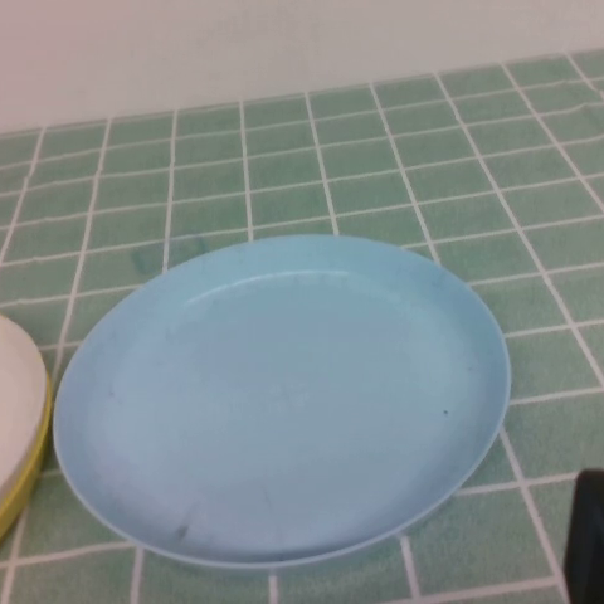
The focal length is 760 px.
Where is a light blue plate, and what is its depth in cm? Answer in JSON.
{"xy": [291, 395], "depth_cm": 33.3}
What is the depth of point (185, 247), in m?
0.419
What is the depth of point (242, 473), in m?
0.306
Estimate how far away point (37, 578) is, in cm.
28.1
